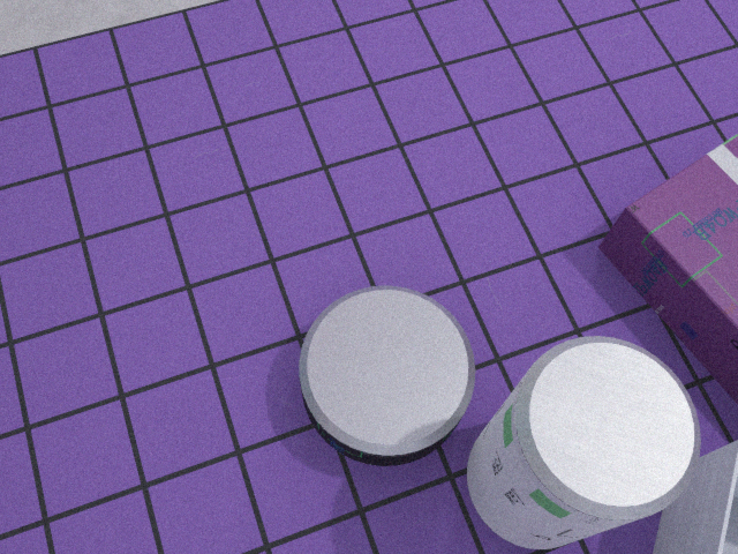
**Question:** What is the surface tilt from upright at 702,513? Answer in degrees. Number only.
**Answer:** 0

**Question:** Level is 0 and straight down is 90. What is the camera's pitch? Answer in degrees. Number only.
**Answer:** 66

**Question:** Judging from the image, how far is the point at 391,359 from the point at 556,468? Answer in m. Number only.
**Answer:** 0.120

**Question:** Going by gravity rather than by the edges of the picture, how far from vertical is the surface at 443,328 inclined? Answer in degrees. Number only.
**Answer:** 90

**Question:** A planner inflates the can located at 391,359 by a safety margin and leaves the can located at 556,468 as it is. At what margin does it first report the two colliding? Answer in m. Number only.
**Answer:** 0.012

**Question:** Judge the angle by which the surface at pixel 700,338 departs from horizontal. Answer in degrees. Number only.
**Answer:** 90

